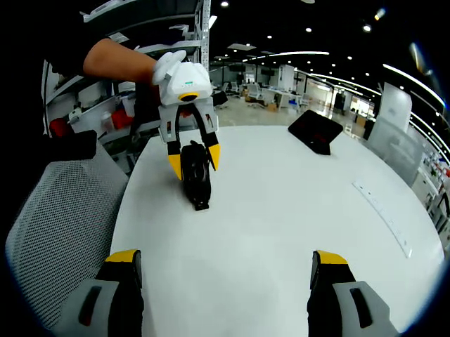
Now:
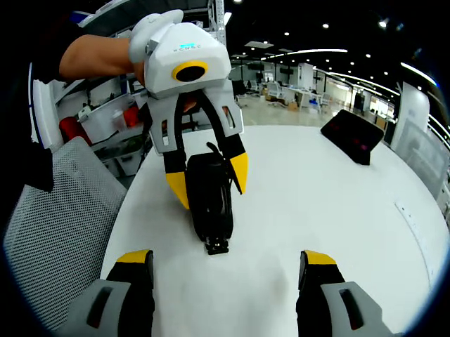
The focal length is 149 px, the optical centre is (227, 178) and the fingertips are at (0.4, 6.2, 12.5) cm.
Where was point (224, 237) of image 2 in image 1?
[205, 197]
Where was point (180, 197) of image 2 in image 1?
[176, 171]
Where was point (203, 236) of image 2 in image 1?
[191, 198]
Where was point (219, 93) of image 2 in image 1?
[204, 105]
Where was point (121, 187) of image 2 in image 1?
[124, 174]
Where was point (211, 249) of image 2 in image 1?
[197, 205]
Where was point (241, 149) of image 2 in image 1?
[216, 142]
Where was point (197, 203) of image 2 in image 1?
[189, 172]
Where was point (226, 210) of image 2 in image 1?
[206, 178]
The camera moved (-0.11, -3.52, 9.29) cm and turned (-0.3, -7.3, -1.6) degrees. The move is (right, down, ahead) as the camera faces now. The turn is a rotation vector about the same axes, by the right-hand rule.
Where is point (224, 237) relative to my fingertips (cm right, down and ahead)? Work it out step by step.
In image 1: (205, 197)
Lens distortion: too large to triangulate
Depth: about 15.5 cm
Right of the camera: about -0.2 cm
Down from the camera: about 6.5 cm
From the fingertips = (right, down, depth) - fingertips = (-0.2, 6.5, 15.5) - (0.4, 6.2, 12.5) = (-0.6, 0.3, 3.0) cm
Is that point where the fingertips would close? no
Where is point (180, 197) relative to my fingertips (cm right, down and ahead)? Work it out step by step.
In image 1: (176, 171)
Lens distortion: small
Corrected for the turn = (176, 171) rotated by (0.3, 7.3, 1.6) degrees = (197, 169)
Disparity in y = 169 - 197 = -28 px
Pixels from centre = 169 - 178 = -9 px
Depth = (focal length * move down - pixels from centre * move ahead) / disparity = (149 * (-3.52) - (-9) * 9.29) / (-28) = (-524.48 - (-83.61)) / (-28) = -440.87 / (-28) = 15.7 cm
Right of the camera: about -5.1 cm
Down from the camera: about 2.1 cm
From the fingertips = (right, down, depth) - fingertips = (-5.1, 2.1, 15.7) - (0.4, 6.2, 12.5) = (-5.5, -4.1, 3.2) cm
Is that point where the fingertips would close? no
